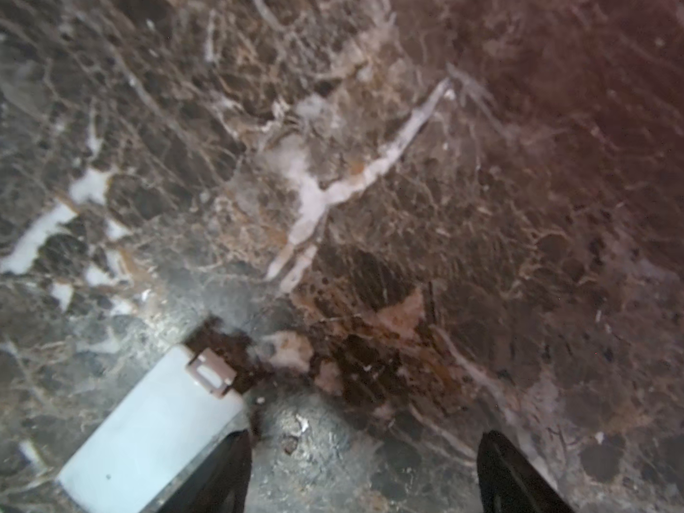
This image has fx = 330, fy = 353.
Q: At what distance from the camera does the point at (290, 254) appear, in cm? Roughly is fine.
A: 9 cm
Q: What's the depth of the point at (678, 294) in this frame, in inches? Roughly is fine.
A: 4 in
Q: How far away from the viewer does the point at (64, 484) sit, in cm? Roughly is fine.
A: 10 cm
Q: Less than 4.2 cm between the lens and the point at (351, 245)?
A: no
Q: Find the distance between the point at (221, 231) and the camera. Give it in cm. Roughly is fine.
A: 9 cm
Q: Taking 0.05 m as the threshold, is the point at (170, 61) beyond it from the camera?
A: yes
